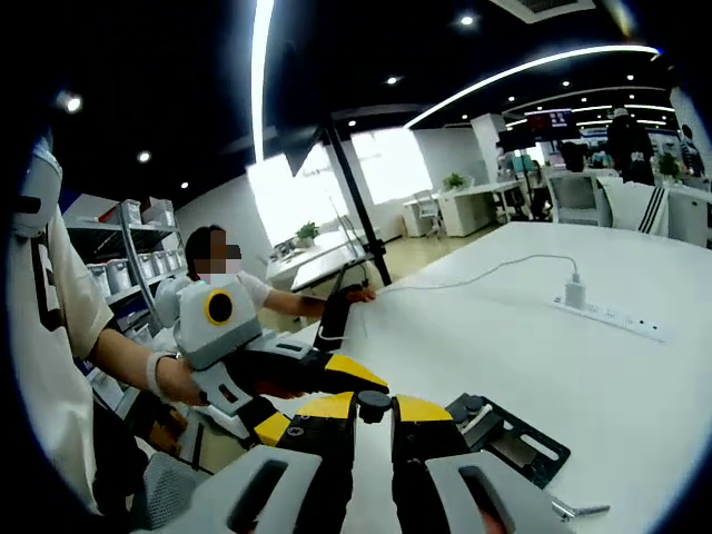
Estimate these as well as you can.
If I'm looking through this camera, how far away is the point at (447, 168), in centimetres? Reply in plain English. Along the camera's viewing axis, the point at (447, 168) is 510.1 centimetres out.
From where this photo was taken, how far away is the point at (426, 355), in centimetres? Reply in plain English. The distance from the camera to the point at (426, 355) is 39.4 centimetres.
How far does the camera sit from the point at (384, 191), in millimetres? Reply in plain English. In camera coordinates, the point at (384, 191) has a depth of 4840 millimetres.
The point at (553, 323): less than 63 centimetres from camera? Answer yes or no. Yes
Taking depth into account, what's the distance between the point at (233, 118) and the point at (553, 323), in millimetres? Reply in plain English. The point at (233, 118) and the point at (553, 323) sit about 3731 millimetres from each other.
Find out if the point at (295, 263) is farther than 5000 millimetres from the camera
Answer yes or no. No
